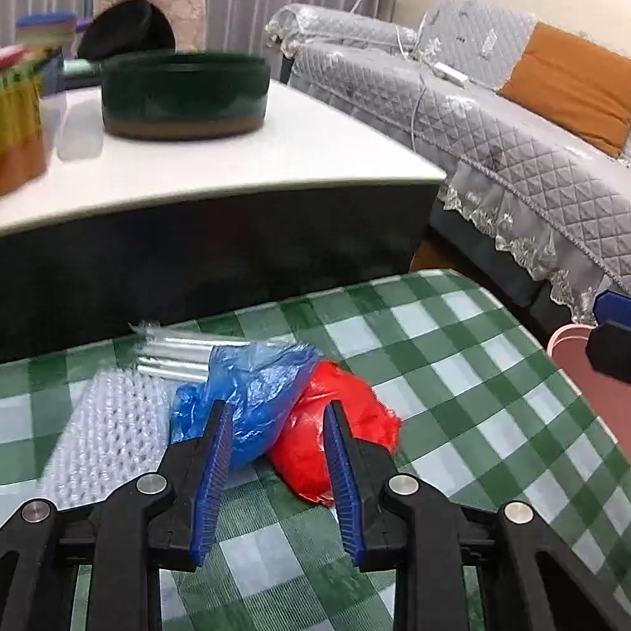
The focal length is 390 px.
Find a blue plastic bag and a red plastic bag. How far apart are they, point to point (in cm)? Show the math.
Blue plastic bag: pixel (263, 376), depth ≈ 16.8 cm
Red plastic bag: pixel (298, 450), depth ≈ 18.6 cm
Gap in the image plane ≈ 4.4 cm
Depth gap = 18.6 - 16.8 = 1.8 cm
Distance = √(gap in the image plane² + depth gap²) = √(4.4² + 1.8²) = 4.8 cm
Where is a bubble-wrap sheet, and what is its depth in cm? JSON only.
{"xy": [115, 436], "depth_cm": 16.4}
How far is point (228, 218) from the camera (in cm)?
22.5
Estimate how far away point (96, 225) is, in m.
0.190
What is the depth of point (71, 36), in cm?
46.9
